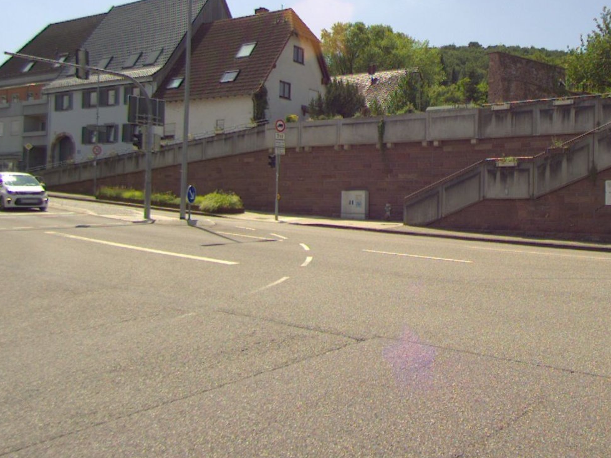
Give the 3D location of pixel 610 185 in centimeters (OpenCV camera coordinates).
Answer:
(1012, -136, 1924)

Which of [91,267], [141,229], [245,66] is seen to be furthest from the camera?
[245,66]

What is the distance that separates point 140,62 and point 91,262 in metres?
40.5

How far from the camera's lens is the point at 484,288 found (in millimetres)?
8540

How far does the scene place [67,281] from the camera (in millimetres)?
9226

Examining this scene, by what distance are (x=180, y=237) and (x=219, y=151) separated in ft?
68.9

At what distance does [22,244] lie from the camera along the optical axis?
552 inches

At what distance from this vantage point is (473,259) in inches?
471

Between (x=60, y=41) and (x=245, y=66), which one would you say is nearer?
(x=245, y=66)

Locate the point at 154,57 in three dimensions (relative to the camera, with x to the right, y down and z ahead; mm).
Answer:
(-11356, -12574, 47926)

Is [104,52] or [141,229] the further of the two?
[104,52]

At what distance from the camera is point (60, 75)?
54545mm

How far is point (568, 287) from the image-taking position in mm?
8447

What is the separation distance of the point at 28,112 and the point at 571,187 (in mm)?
51357

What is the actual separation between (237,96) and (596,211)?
27.7m

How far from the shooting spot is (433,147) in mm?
27331

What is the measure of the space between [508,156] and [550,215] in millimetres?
2604

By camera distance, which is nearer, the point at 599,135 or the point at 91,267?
the point at 91,267

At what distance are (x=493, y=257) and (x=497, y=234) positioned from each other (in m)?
8.36

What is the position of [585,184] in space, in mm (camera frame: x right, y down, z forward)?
(9527, -1428, 19878)

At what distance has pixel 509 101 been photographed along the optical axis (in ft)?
80.3

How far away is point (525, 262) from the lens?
452 inches

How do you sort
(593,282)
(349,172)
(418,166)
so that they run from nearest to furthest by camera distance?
(593,282) < (418,166) < (349,172)
